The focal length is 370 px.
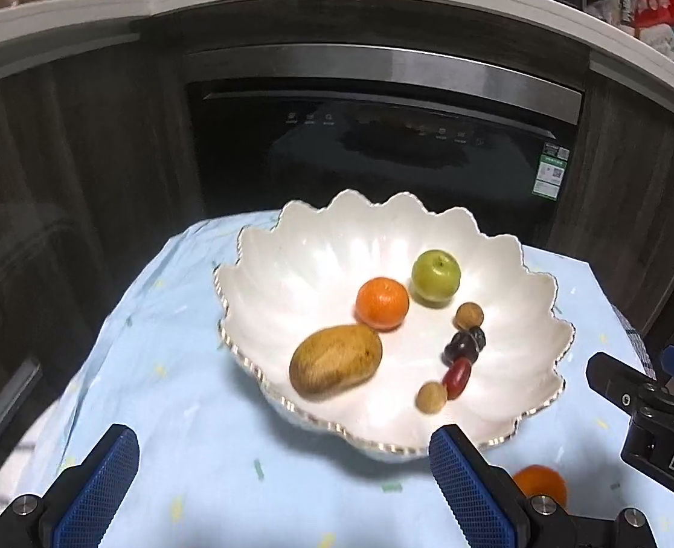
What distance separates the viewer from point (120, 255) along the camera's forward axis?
1.590ft

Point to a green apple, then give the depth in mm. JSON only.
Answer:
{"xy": [435, 277], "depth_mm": 324}

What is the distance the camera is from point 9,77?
0.751ft

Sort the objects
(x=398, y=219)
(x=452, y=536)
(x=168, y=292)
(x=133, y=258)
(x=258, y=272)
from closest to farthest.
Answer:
(x=452, y=536) → (x=258, y=272) → (x=168, y=292) → (x=398, y=219) → (x=133, y=258)

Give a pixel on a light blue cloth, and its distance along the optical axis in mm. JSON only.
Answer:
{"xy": [227, 506], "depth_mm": 191}

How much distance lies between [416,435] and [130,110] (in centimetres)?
54.2

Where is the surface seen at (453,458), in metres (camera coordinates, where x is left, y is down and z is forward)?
(-0.034, 0.050, 0.091)

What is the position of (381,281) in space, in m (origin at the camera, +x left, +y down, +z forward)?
(-0.037, 0.006, 0.311)

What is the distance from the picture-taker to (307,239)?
362mm

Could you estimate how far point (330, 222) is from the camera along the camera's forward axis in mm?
375

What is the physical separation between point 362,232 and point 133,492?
31.4cm

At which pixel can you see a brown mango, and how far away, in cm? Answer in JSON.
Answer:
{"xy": [335, 360], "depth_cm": 24.6}

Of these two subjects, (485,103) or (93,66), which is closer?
(93,66)

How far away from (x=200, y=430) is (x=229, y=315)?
85 mm

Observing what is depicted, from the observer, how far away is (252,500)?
19.7 cm

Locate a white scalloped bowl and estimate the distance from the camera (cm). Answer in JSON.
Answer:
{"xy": [263, 270], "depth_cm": 32.2}

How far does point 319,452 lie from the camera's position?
0.755ft

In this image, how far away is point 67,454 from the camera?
7.70 inches

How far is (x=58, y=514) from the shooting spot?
4.9 cm

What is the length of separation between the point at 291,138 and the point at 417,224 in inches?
10.24

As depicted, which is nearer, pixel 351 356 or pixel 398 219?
pixel 351 356
